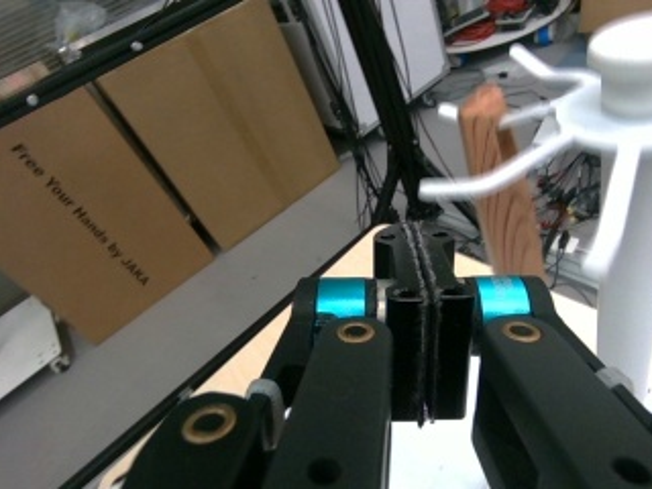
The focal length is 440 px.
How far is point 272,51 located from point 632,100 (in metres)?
2.016

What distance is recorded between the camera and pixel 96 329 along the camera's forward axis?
1.978m

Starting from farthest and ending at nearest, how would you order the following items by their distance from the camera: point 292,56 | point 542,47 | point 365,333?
point 542,47, point 292,56, point 365,333

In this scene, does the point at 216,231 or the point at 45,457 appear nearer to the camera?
the point at 45,457

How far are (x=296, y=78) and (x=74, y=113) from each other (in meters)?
0.896

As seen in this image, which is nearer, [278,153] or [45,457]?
[45,457]

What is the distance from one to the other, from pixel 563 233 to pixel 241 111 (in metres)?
1.384

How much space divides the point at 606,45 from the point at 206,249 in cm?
211.3

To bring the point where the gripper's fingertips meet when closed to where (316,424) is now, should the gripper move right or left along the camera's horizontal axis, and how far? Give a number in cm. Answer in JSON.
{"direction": "left", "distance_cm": 2.0}

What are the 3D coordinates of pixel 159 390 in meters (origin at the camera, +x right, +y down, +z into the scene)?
(-0.597, 0.530, 1.662)

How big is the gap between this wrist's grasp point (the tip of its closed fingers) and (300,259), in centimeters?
180.3

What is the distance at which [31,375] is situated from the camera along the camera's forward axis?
2.013m

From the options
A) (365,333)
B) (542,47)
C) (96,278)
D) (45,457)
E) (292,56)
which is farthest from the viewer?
(542,47)

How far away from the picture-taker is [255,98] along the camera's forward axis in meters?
1.961

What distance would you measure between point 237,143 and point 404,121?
83.2 centimetres

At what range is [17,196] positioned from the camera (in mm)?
1654

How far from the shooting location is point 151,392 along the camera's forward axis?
1.674 metres

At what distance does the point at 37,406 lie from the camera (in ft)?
6.105

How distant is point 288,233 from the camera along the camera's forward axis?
2.088 m

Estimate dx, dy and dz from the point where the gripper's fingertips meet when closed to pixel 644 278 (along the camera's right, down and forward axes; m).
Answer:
(0.079, 0.004, 0.016)

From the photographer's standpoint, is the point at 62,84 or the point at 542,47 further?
the point at 542,47

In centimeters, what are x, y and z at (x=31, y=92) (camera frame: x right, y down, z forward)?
(-61.8, -32.1, 98.7)

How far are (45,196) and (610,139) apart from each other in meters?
1.939

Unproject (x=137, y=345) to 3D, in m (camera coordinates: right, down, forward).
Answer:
(-0.773, 0.418, 1.903)

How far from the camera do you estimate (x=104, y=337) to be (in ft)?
6.596

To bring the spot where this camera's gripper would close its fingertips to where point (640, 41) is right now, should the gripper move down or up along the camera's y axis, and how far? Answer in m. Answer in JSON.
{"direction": "up", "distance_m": 0.051}

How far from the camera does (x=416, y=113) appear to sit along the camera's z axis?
247.5 centimetres
